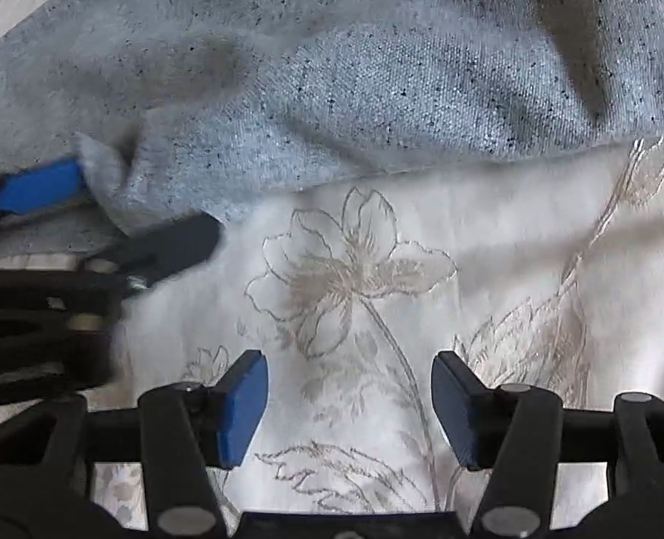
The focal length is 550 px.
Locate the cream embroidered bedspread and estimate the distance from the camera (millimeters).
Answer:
(633, 299), 169 millimeters

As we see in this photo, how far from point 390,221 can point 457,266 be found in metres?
0.03

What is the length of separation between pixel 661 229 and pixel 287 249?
14.7 centimetres

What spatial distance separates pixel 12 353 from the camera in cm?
14.9

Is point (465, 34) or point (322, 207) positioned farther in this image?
point (322, 207)

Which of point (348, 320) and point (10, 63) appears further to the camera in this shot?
point (10, 63)

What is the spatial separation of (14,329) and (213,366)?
0.10 meters

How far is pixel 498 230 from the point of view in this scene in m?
0.20

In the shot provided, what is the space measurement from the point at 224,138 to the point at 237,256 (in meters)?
0.05

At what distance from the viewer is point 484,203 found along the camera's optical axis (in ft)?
0.65

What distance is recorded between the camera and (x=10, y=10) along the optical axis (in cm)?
34.7

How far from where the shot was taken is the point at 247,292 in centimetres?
23.1

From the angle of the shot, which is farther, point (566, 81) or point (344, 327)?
point (344, 327)

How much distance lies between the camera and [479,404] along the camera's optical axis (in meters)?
0.10

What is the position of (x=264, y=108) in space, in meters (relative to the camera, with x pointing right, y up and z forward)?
(-0.026, 0.062, 0.204)

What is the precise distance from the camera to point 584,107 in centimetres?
16.4

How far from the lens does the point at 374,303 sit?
210 mm

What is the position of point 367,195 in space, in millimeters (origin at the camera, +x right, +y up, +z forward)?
(14, 30, 216)
